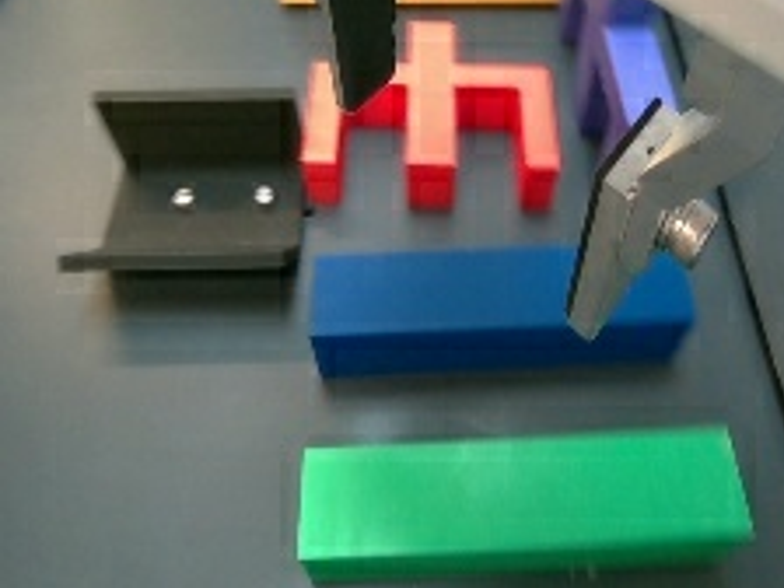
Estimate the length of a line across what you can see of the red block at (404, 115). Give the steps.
Actual span ≈ 15.7 cm
Edge pixels: (306, 115), (554, 115)
Span in the image = 554 − 306 = 248 px
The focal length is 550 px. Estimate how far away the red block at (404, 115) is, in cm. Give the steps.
Depth = focal length × actual span ÷ span in the image = 550 × 15.7 ÷ 248 = 34.8 cm
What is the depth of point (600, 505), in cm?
24.0
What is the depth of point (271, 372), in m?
0.30
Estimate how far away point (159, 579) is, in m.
0.26
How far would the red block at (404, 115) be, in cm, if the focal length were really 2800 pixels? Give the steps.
Depth = focal length × actual span ÷ span in the image = 2800 × 15.7 ÷ 248 = 177.3 cm
